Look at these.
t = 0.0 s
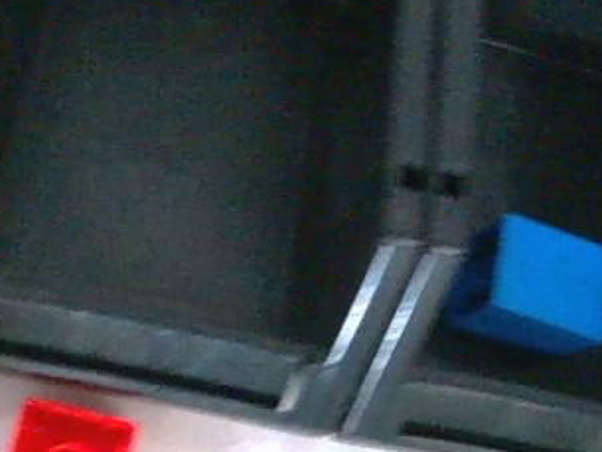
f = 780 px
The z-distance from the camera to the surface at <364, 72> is 0.238 metres.
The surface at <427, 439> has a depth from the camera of 0.218 metres.
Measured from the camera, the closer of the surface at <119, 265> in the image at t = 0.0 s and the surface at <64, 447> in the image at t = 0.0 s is the surface at <64, 447> in the image at t = 0.0 s.
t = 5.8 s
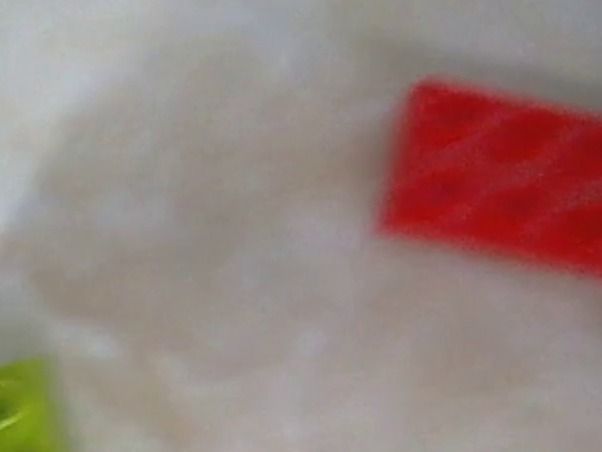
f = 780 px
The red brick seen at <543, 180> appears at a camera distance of 0.169 metres.
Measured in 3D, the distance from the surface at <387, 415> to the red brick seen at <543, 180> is 0.061 metres.
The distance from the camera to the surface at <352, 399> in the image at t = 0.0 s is 0.209 metres.
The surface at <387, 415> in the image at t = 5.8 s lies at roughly 0.178 metres from the camera.
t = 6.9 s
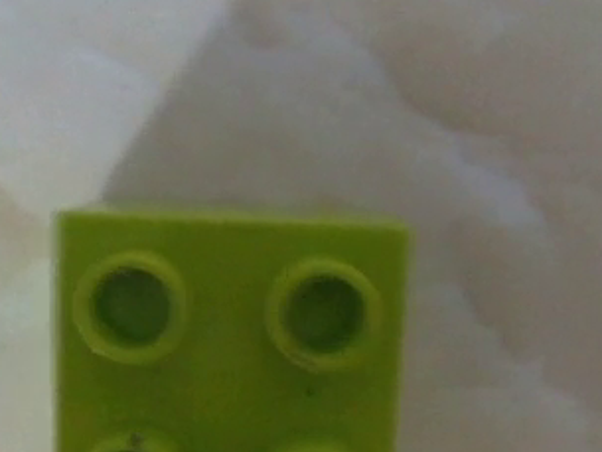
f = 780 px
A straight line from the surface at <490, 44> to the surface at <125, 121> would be 0.040 metres long.
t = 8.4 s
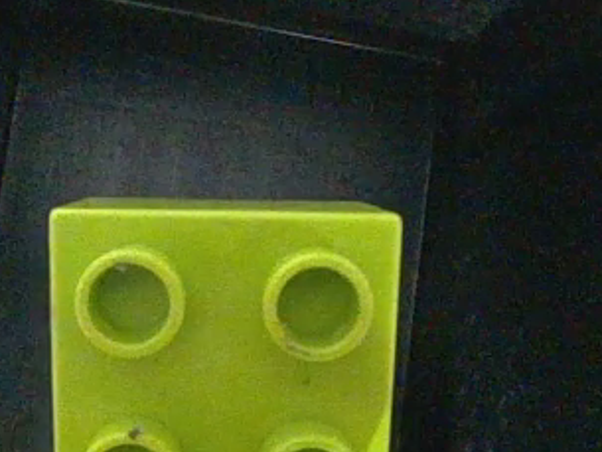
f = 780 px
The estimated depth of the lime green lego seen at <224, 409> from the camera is 0.069 metres.
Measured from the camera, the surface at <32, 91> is 0.171 metres away.
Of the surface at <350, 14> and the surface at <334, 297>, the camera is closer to the surface at <334, 297>.
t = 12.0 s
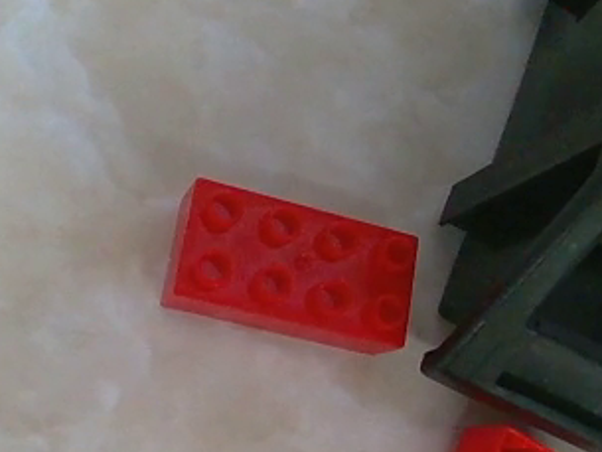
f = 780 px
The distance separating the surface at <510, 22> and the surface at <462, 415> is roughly 0.132 metres.
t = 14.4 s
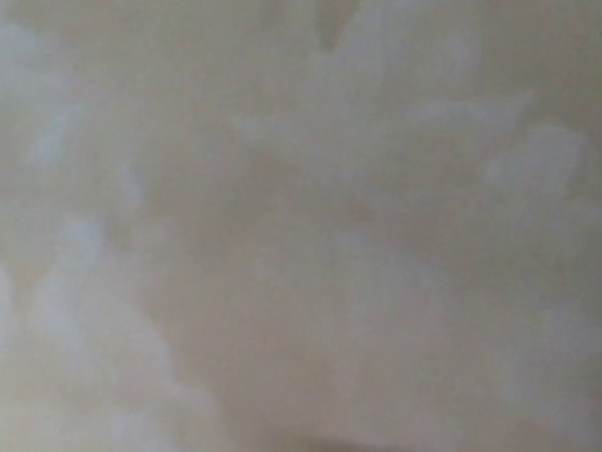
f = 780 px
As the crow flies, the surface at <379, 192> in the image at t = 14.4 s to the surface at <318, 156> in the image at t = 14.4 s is 0.014 metres.
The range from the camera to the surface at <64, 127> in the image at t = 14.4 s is 0.143 metres.
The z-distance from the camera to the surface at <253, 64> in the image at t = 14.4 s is 0.150 metres.
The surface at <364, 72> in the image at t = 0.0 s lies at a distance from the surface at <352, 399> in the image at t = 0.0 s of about 0.097 metres.
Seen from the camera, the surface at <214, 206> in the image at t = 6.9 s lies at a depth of 0.087 metres.
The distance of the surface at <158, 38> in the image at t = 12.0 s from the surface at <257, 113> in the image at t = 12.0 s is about 0.036 metres.
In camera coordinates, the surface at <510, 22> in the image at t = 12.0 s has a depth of 0.274 metres.
